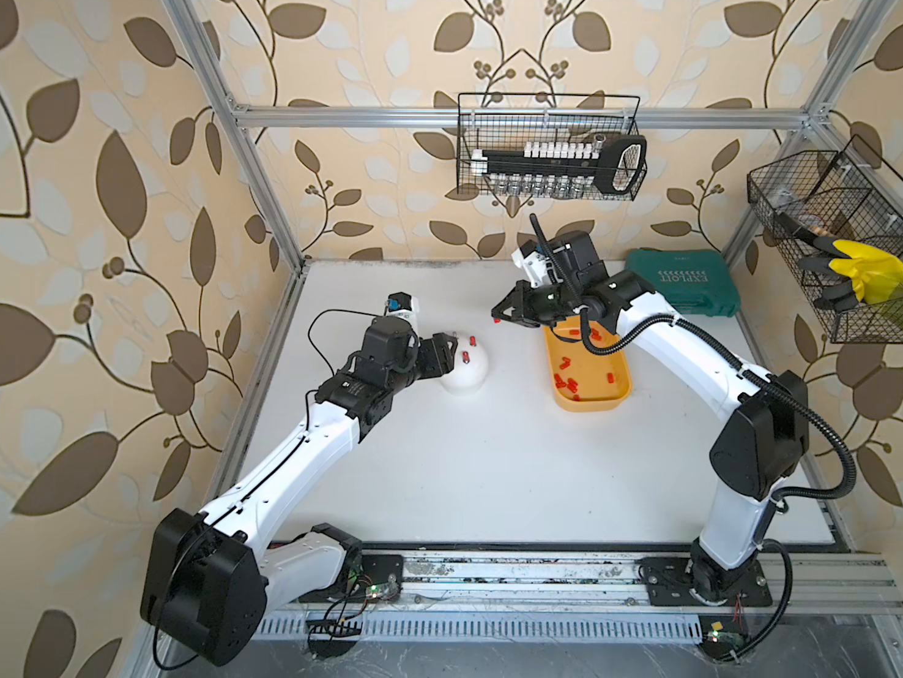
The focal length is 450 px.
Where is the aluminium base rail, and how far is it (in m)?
(438, 597), 0.736 m
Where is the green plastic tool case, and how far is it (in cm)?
(694, 281), 111.9 cm
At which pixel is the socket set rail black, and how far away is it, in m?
(615, 165), 0.855 m
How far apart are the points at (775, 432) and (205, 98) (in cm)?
111.0
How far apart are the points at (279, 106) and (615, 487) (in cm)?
102.2
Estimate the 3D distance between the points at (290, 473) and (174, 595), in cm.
13.7
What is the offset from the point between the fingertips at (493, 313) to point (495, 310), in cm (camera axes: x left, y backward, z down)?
-0.4, 1.3, -0.5
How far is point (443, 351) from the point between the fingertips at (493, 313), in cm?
13.2
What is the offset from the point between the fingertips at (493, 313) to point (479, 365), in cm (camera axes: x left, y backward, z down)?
2.5, -10.3, 10.9
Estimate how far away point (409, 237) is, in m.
1.200
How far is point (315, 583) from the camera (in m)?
0.599
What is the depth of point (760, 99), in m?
0.924
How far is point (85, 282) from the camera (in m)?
0.619
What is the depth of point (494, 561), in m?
0.780
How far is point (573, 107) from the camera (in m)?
0.938
